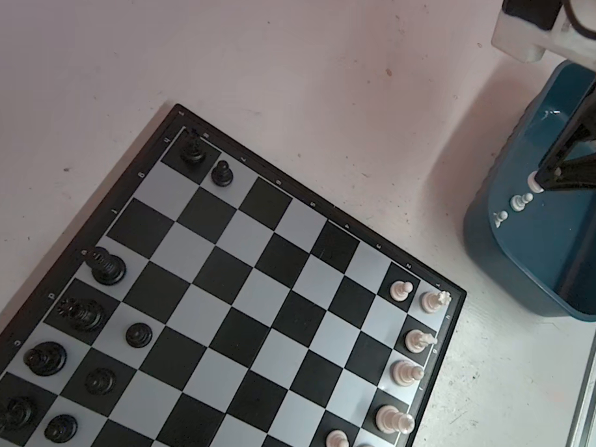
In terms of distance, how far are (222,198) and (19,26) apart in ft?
0.614

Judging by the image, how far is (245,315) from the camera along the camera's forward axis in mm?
336

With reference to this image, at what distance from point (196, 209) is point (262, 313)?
0.287 ft

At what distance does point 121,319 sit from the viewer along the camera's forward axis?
12.71 inches

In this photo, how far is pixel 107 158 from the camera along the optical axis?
37.0 cm

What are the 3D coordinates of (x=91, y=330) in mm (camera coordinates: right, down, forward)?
(-130, 67, 317)

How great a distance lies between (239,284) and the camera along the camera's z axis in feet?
1.122

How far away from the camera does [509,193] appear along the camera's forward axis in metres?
0.427

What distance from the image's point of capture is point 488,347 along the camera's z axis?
0.381m

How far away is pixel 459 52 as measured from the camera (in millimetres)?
470

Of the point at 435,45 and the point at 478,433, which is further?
the point at 435,45

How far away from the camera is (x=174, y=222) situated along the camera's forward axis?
348mm

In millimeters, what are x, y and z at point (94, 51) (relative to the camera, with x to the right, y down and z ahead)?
(-150, -121, 392)

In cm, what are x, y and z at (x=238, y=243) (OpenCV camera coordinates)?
(-4.1, 1.6, 35.1)

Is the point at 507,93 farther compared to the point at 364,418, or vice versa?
the point at 507,93

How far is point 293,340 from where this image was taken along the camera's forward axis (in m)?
0.337

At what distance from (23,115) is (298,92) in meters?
0.203

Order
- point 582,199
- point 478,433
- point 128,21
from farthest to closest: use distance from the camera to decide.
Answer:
point 582,199 → point 128,21 → point 478,433

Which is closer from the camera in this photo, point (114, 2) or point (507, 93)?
point (114, 2)

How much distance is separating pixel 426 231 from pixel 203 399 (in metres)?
0.232

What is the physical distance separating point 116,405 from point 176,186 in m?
0.147

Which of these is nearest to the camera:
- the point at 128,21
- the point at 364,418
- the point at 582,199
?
the point at 364,418

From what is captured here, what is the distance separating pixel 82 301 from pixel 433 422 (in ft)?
0.915
